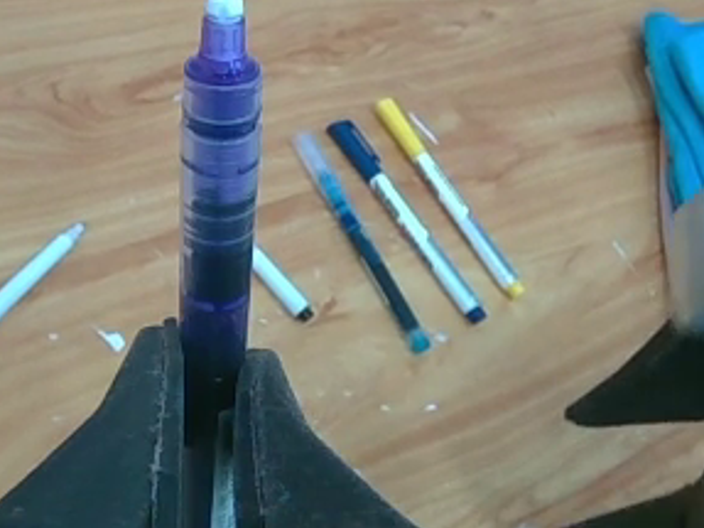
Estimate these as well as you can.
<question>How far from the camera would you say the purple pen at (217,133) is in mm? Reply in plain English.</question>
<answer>Along the camera's viewing axis, the purple pen at (217,133) is 111 mm out.</answer>
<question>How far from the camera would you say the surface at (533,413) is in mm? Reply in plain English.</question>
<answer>Along the camera's viewing axis, the surface at (533,413) is 528 mm out.</answer>
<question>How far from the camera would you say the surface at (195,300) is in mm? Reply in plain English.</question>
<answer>Along the camera's viewing axis, the surface at (195,300) is 126 mm out.</answer>
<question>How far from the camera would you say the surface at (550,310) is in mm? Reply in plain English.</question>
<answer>Along the camera's viewing axis, the surface at (550,310) is 570 mm out.</answer>
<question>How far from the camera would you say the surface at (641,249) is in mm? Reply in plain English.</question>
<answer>Along the camera's viewing axis, the surface at (641,249) is 628 mm out.</answer>
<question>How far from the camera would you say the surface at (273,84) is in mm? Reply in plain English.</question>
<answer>Along the camera's viewing axis, the surface at (273,84) is 568 mm out.</answer>
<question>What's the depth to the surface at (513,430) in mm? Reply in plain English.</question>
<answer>The surface at (513,430) is at a depth of 516 mm.</answer>
